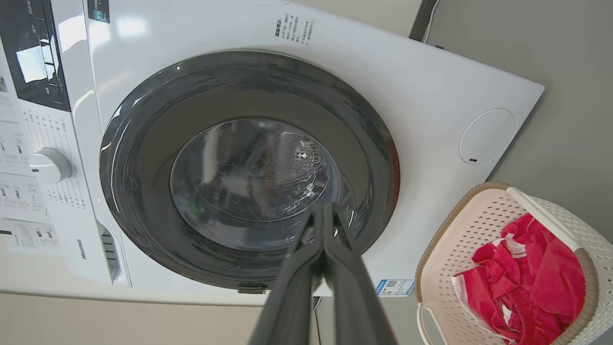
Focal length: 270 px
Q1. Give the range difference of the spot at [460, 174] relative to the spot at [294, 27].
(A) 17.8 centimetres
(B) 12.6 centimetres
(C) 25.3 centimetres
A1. (A) 17.8 centimetres

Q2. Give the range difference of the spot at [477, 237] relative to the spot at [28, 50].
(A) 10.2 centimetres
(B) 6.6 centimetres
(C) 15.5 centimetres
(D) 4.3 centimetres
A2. (A) 10.2 centimetres

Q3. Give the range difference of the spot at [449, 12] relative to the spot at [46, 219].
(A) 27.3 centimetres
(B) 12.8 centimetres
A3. (A) 27.3 centimetres

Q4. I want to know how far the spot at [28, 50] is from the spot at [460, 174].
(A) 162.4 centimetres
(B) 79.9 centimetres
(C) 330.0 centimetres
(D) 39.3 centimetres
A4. (B) 79.9 centimetres

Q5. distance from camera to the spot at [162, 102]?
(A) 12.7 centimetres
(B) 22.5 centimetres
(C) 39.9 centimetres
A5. (C) 39.9 centimetres

